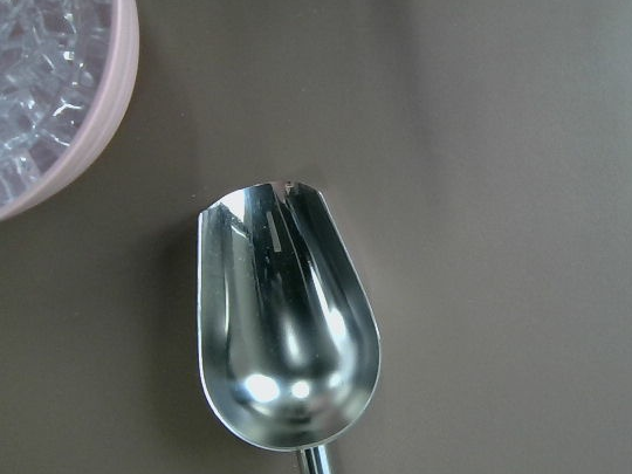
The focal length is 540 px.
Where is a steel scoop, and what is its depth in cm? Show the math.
Pixel: (289, 338)
Endpoints: (199, 361), (378, 361)
Apparent size = 378 - 199 = 179 px
True size ≈ 9.8 cm
Distance = focal length × true size / apparent size = 540 × 9.8 / 179 = 29.6 cm
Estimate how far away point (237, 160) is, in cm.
32.2
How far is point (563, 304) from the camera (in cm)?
34.1
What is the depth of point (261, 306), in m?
0.307
